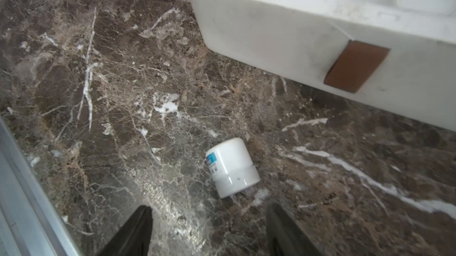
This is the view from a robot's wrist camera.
The forward distance from the fingertips along the approach axis to the white can is 4 cm.
To bring the tool in line with the white can, nudge it right.
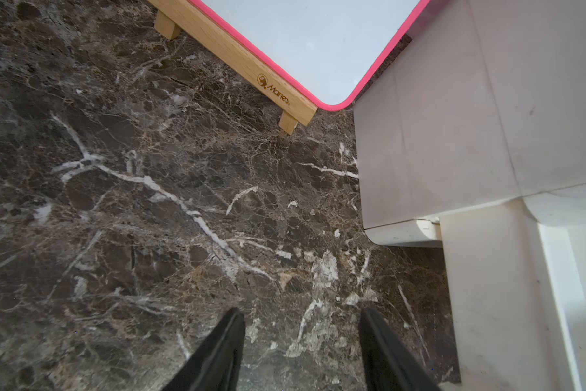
The forward distance from the fingertips along the approach axis to the wooden stand seen at x=178, y=14 is 17 cm.
To bring the tool in line with the whiteboard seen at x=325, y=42, nudge it right.
